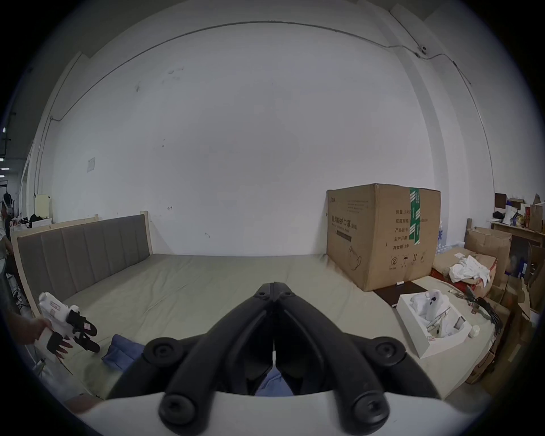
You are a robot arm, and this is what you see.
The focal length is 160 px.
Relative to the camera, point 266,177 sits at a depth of 116 cm.
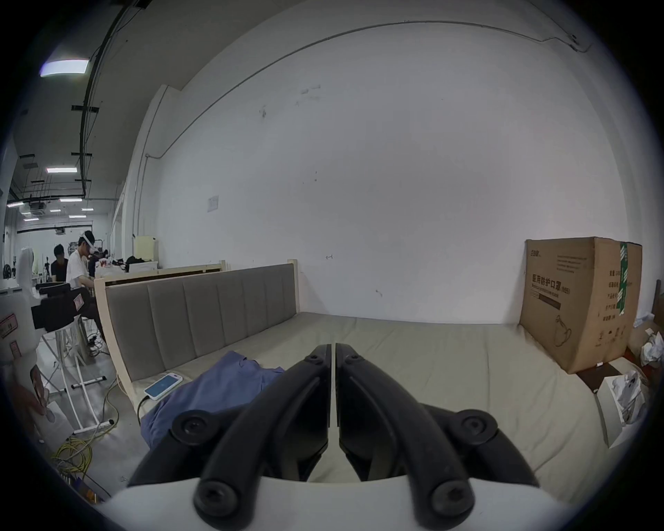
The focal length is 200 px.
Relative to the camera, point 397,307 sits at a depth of 113 cm.
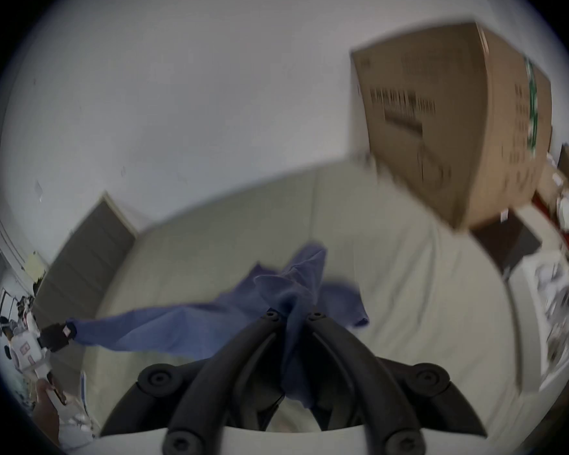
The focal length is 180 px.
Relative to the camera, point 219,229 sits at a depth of 65 cm.
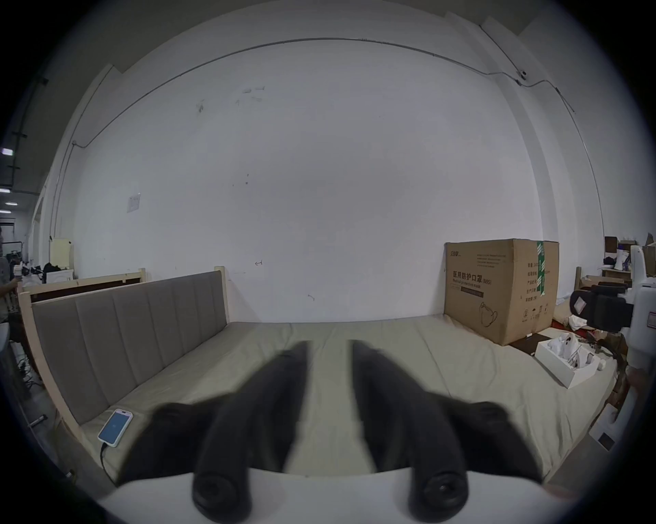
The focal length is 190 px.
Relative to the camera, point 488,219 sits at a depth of 115 cm.
